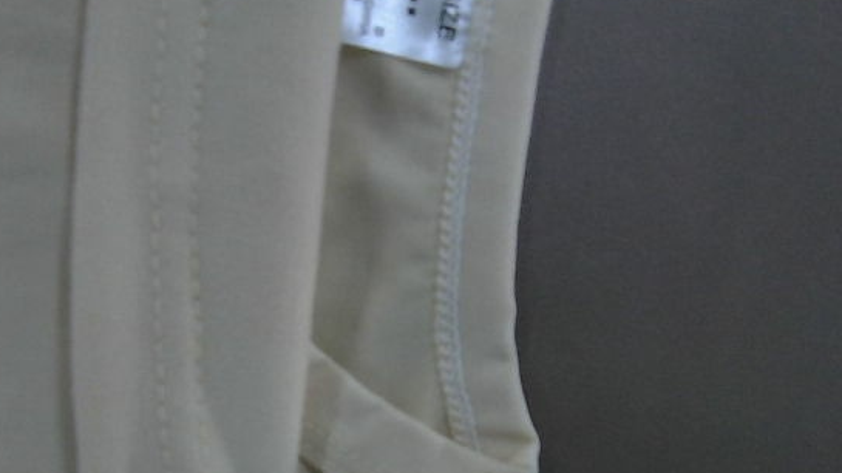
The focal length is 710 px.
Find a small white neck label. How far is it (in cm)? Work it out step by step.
Position in the image: (402, 16)
Endpoints: (343, 22), (470, 22)
Size in pixels = 470 - 343 = 127 px
Actual size: about 2.4 cm
Distance from the camera = focal length * actual size / size in pixels = 710 * 2.4 / 127 = 13.4 cm
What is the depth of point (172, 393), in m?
0.13
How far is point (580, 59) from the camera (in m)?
0.15
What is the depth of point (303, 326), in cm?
13.2
